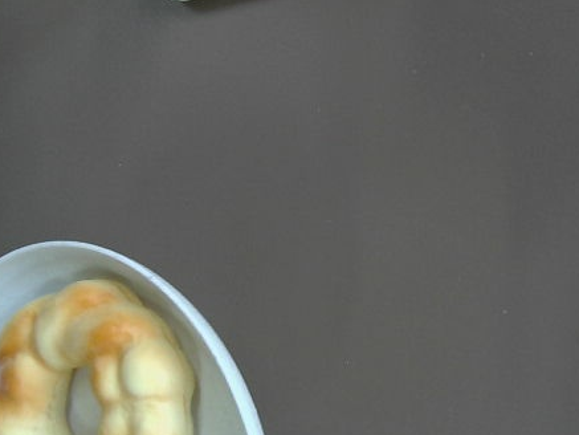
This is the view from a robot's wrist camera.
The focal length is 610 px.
Input: From the camera, how far is the surface at (410, 234)?
Output: approximately 36.7 cm
Input: For this image, determine the depth of the surface at (175, 170).
Output: approximately 47.6 cm
Input: Which has the larger depth value, the surface at (433, 275) or the surface at (199, 194)?
Output: the surface at (199, 194)
Input: I'm checking: the surface at (28, 158) further than 30 cm from the camera? Write 1 for yes and 0 for no.
Output: 1
Input: Identify the one closer to the camera: the surface at (468, 386) or the surface at (321, 260).
Output: the surface at (468, 386)
